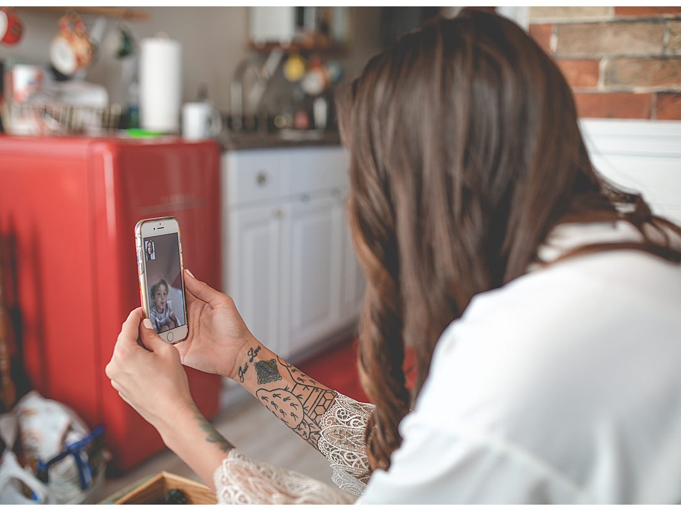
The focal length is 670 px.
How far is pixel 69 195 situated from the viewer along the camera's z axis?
5.17ft

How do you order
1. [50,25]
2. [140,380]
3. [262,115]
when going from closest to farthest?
[140,380], [50,25], [262,115]

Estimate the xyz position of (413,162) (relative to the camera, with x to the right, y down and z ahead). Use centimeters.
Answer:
(6, -8, 59)

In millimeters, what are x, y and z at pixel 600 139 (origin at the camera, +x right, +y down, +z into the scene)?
(573, -255, 1491)

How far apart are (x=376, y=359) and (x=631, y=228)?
10.7 inches

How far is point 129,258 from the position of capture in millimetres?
1574

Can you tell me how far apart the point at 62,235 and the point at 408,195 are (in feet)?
4.10

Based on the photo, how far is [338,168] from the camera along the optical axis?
8.12 feet

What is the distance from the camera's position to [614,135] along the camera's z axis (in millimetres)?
1468

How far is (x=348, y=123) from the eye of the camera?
64 cm

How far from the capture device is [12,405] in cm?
162

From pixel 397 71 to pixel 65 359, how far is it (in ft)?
4.54

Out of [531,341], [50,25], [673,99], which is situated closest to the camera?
[531,341]

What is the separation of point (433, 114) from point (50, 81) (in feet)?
5.31

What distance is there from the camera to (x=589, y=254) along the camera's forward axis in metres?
0.54

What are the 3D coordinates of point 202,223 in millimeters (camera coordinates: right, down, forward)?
(-367, -84, 1778)

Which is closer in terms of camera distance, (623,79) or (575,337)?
(575,337)

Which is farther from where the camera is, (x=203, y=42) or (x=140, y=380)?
(x=203, y=42)

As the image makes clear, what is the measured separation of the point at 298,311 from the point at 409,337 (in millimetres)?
1652

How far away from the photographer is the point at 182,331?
76 cm

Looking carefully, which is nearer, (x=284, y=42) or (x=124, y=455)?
(x=124, y=455)

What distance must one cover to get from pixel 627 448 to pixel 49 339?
1.53m

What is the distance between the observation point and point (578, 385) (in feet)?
1.62
